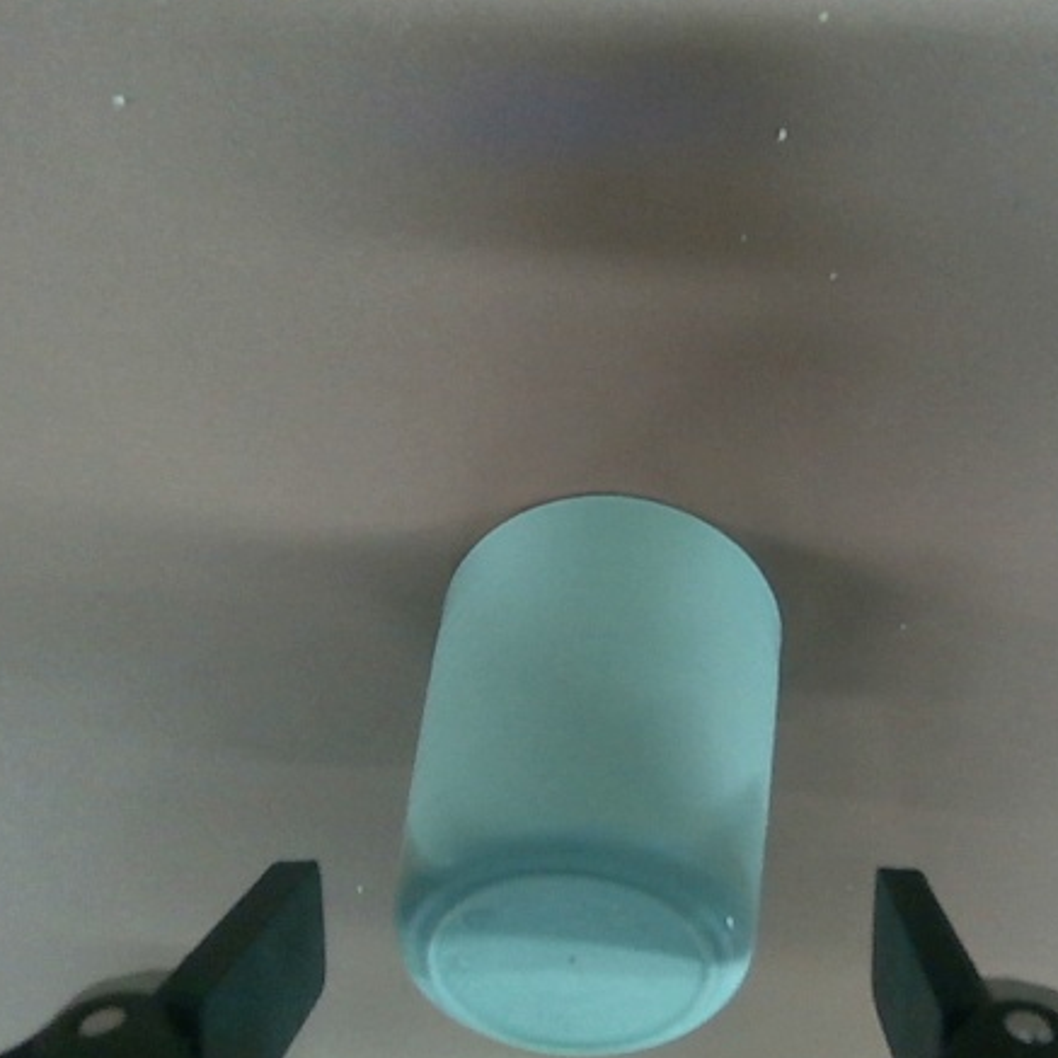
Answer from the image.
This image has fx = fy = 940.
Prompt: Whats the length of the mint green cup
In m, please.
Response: 0.102

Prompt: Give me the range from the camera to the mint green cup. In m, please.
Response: 0.137

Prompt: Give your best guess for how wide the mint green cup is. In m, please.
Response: 0.060

